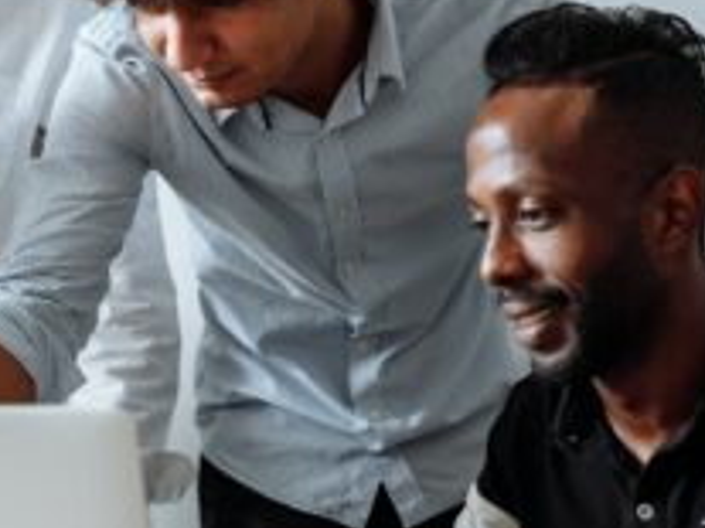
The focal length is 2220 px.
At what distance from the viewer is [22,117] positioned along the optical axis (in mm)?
2280

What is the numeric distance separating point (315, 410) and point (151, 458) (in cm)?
17

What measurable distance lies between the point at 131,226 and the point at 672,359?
0.65m

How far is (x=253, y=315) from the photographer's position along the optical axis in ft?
7.15

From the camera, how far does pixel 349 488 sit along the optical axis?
215 cm

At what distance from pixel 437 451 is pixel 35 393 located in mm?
431

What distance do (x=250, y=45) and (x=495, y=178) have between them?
0.85 feet

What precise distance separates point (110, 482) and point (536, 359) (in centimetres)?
62

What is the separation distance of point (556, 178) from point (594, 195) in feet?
0.10

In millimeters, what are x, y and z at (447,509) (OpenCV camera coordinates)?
(92, 236, 2137)

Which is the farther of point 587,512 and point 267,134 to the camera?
point 267,134

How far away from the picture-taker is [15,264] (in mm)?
1971

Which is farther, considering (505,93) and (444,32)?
(444,32)

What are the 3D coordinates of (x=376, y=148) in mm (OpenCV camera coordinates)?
(22, -106, 2020)

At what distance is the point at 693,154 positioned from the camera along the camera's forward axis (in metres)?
1.71

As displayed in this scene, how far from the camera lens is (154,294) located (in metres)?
2.34

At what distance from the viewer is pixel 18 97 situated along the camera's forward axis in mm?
2289

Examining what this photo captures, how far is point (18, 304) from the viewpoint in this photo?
1.92 m

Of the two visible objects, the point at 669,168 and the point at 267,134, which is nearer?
the point at 669,168

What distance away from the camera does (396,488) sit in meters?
2.13

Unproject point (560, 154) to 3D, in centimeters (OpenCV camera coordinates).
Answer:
(16, -8, 167)
